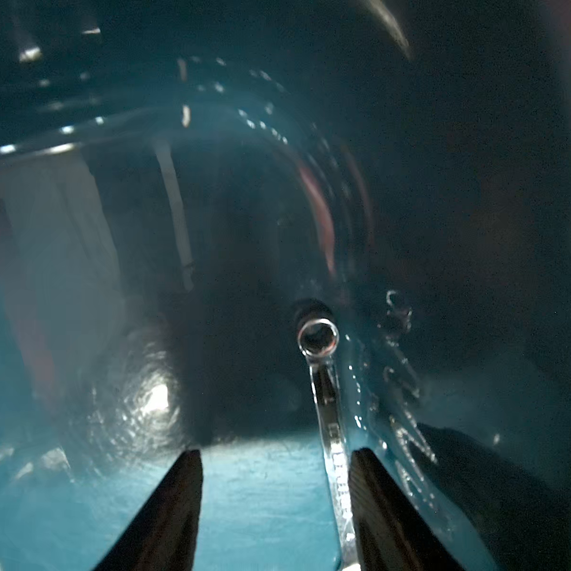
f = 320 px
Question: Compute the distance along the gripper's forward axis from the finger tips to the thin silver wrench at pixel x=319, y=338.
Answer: The forward distance from the fingertips along the approach axis to the thin silver wrench at pixel x=319, y=338 is 0.021 m.

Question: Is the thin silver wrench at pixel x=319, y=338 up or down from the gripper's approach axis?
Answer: In the end effector's frame, pointing straight at the thin silver wrench at pixel x=319, y=338 requires the gripper to move up.

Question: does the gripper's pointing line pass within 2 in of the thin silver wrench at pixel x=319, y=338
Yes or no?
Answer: yes

